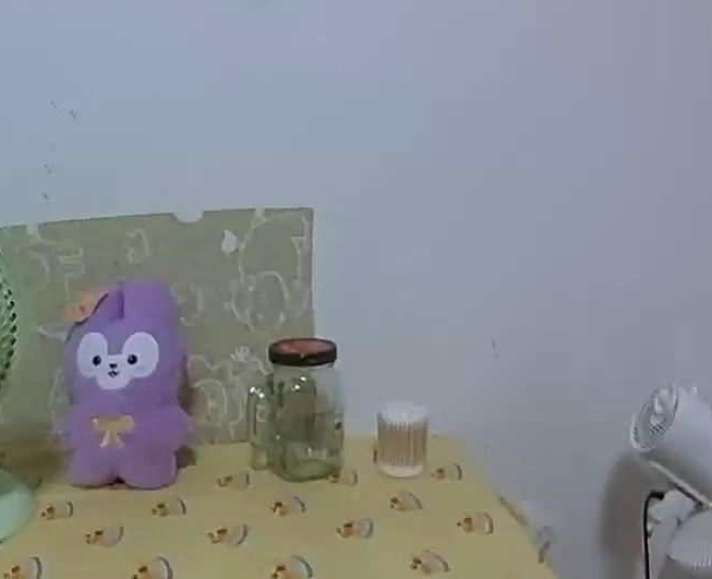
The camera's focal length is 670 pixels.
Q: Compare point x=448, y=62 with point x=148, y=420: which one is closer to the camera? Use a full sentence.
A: Weighing point x=448, y=62 against point x=148, y=420 for camera distance, the nearer is point x=148, y=420.
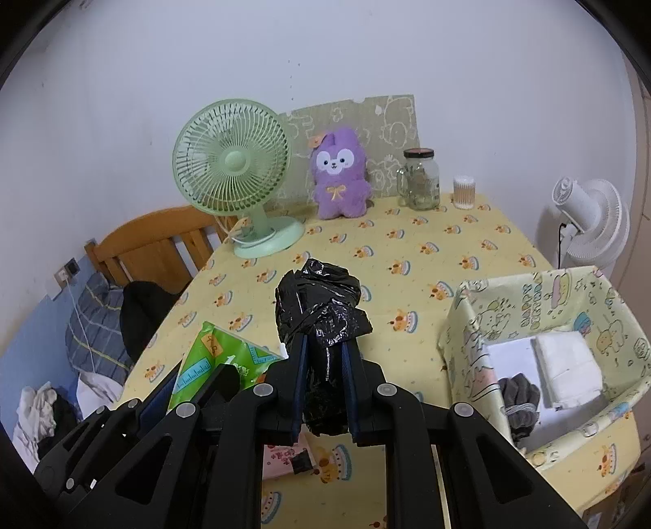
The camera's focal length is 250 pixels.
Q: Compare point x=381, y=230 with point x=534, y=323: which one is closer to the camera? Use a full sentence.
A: Weighing point x=381, y=230 against point x=534, y=323 for camera distance, the nearer is point x=534, y=323.
